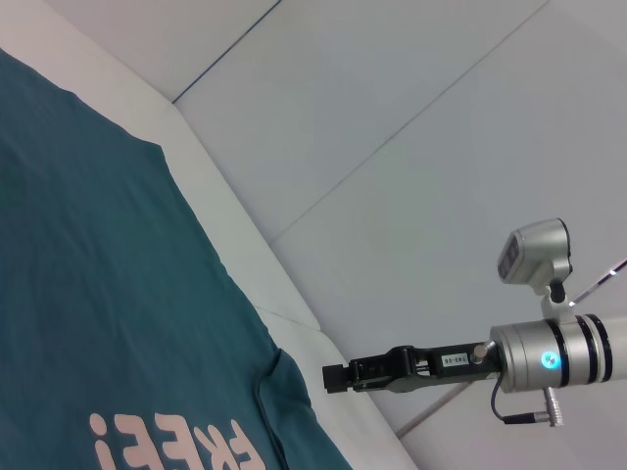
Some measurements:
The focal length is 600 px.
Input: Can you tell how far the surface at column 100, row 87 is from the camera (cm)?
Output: 84.3 centimeters or so.
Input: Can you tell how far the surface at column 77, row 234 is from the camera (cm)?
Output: 48.6 centimeters or so.
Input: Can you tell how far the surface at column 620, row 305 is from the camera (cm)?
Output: 79.1 centimeters or so.
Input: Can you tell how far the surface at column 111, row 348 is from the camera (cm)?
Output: 40.9 centimeters or so.
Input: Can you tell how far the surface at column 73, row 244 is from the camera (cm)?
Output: 46.8 centimeters or so.
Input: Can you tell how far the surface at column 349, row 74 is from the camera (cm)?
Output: 104.3 centimeters or so.
